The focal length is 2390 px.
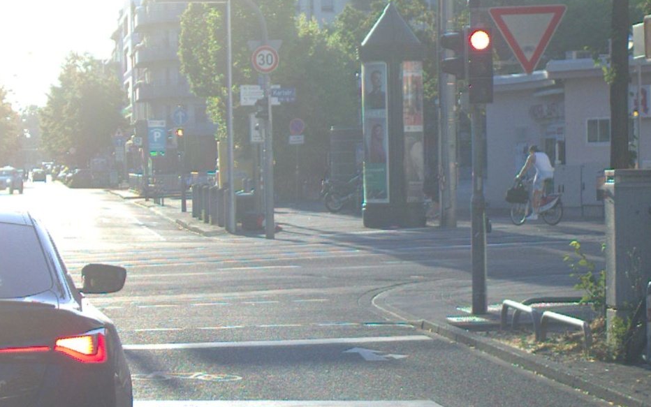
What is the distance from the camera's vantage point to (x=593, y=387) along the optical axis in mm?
17732

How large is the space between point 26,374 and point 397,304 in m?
19.9

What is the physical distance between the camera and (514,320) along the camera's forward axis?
24.4m

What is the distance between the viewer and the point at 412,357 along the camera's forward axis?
20.4 meters

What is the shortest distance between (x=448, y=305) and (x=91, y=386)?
756 inches

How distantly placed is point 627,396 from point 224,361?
3.98 m

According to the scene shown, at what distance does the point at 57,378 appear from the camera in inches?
336

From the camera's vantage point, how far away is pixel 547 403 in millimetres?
16437

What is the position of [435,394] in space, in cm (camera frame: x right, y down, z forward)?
(79, 135, 1715)

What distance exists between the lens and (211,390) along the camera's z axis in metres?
16.8

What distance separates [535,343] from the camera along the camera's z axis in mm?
21439

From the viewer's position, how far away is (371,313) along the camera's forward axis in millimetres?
26786

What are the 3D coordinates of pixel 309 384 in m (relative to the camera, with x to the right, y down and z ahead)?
(-0.12, 1.34, 17.81)

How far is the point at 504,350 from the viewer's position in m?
21.3

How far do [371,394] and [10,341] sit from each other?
346 inches

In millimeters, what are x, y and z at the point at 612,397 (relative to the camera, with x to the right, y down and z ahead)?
(2031, 1363, 17029)
